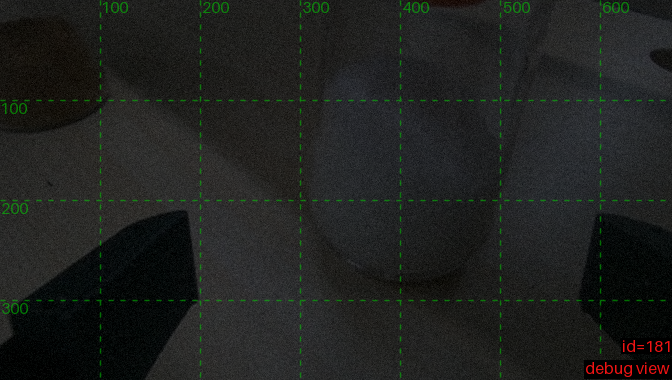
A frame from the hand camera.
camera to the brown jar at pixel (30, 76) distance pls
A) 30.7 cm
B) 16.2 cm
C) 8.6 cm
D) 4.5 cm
B

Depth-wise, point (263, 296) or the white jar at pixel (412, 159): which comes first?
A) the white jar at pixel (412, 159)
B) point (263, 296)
A

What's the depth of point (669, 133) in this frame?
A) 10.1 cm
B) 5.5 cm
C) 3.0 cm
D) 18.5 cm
D

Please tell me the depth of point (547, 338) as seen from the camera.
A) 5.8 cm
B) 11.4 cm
B

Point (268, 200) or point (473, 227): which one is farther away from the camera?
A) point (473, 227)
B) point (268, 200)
B

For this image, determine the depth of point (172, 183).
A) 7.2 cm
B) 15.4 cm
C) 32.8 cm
B

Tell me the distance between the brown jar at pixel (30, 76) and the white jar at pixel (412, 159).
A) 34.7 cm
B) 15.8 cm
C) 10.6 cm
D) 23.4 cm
B

